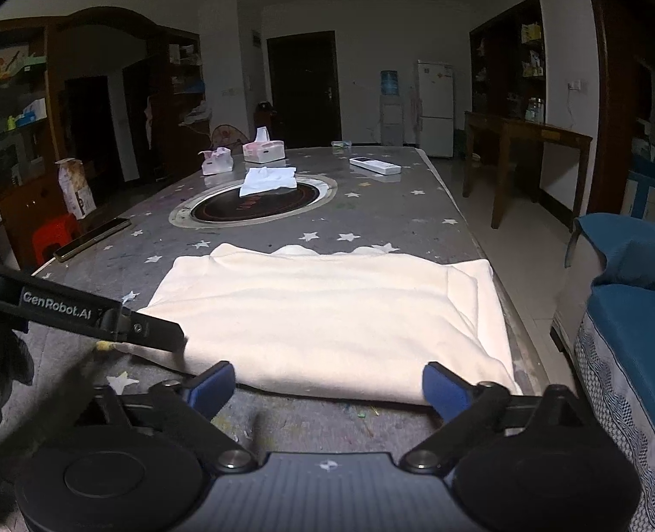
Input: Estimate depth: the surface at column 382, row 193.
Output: 535mm
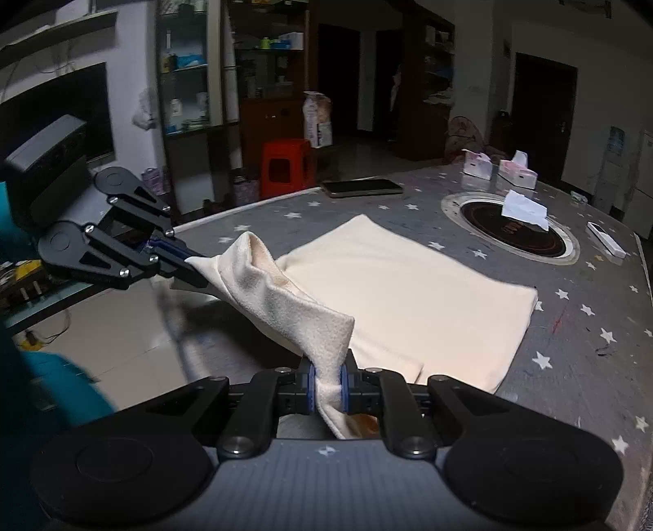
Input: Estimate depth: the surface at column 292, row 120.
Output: 2137mm
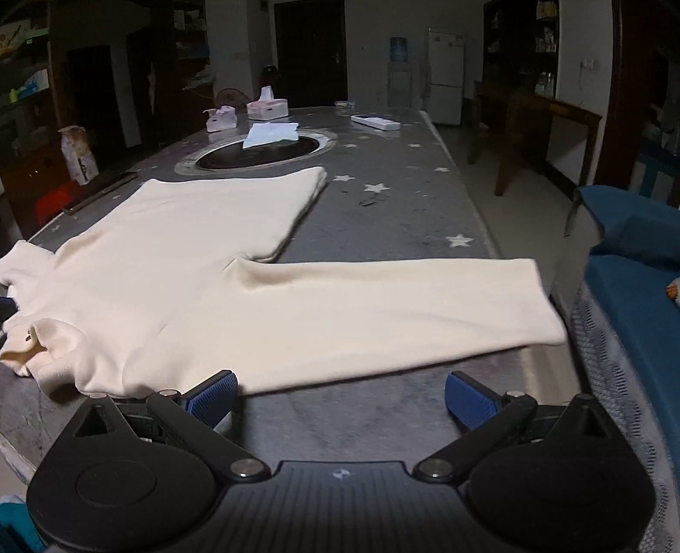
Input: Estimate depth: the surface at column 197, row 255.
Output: 252mm
